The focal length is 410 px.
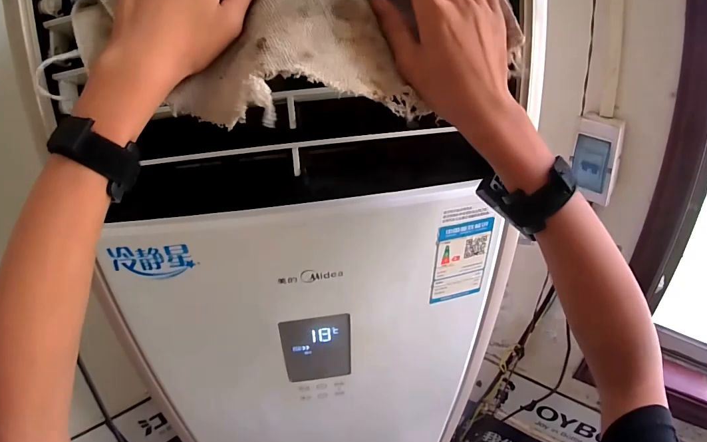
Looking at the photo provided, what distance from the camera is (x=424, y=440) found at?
0.65 meters

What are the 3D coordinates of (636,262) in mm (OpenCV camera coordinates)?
(515, 93, 608)

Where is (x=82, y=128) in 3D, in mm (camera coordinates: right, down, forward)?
(-146, -46, 181)

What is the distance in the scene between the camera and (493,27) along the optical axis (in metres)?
0.27

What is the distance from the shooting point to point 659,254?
0.57 meters

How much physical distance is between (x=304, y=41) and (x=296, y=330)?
30.3cm

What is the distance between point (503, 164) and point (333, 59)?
14.0cm

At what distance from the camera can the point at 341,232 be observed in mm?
377

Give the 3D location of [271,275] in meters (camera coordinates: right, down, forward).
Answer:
(-0.078, 0.053, 0.388)

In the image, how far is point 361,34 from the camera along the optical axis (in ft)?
0.90

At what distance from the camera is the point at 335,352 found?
46.7cm

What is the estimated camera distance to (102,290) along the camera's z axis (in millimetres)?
372

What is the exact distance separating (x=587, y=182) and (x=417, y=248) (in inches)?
14.19

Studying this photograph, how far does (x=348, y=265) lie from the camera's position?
401 mm

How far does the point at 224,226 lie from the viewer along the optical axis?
1.159 feet
